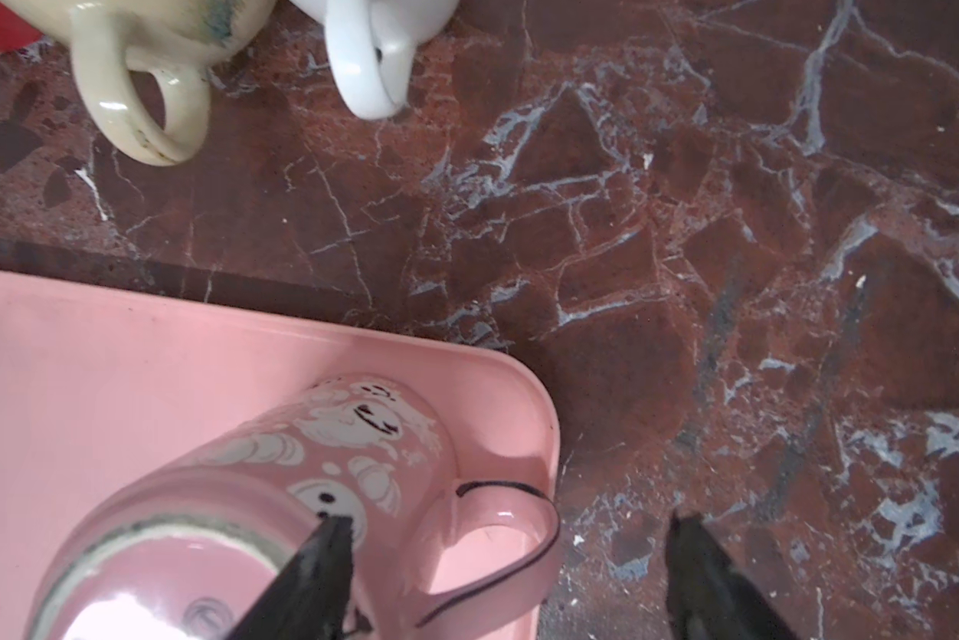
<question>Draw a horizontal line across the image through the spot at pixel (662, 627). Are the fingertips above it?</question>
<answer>yes</answer>
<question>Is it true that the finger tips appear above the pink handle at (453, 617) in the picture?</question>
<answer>yes</answer>
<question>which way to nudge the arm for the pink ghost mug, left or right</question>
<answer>left</answer>
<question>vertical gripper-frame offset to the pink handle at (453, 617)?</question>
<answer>down by 0.058 m</answer>
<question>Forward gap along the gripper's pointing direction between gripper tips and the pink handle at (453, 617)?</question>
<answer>approximately 0.021 m</answer>
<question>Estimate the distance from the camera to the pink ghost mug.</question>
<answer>approximately 0.115 m</answer>
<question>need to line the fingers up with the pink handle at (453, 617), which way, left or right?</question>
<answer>left</answer>
